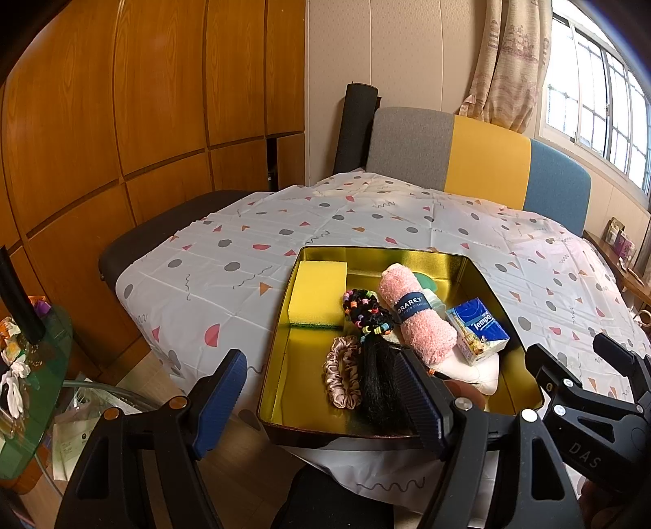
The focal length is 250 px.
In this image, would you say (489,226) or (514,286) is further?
(489,226)

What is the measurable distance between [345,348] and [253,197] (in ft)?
2.081

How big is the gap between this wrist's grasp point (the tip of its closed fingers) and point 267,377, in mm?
94

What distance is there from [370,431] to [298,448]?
0.073 meters

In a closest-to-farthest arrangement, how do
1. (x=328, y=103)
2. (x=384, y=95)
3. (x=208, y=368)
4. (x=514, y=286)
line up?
(x=208, y=368) < (x=514, y=286) < (x=384, y=95) < (x=328, y=103)

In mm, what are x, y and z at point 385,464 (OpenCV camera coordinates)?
(62, 169, 185)

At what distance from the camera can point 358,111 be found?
1.032 m

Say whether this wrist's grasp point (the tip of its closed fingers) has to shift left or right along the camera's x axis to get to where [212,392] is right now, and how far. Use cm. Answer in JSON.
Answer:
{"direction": "left", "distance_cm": 3.8}

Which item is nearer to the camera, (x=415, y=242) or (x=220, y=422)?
(x=220, y=422)

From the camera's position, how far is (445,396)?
2.96 inches

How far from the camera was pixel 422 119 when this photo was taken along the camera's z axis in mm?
876

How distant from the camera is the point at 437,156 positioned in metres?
0.900

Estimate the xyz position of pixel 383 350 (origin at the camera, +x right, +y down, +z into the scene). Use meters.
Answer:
(0.058, 0.061, 0.219)

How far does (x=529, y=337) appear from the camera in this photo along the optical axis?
284mm

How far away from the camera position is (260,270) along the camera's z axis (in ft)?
1.374

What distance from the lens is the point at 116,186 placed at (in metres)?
0.538

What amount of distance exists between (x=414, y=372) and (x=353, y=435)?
0.334ft

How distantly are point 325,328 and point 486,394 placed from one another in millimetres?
214

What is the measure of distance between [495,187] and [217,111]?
47.44 inches

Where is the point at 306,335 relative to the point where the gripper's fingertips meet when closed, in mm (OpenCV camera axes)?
(-17, 28, 175)

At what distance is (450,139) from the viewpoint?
0.840 m

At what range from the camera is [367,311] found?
0.831 feet

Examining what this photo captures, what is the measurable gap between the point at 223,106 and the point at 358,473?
1.186 m

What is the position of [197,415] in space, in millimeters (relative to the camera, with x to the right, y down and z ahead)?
(-39, 42, 65)

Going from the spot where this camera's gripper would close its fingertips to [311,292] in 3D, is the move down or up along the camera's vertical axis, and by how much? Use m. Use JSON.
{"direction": "up", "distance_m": 0.024}

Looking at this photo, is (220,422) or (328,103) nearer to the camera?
(220,422)

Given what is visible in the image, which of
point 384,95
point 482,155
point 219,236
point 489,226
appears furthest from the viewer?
point 384,95
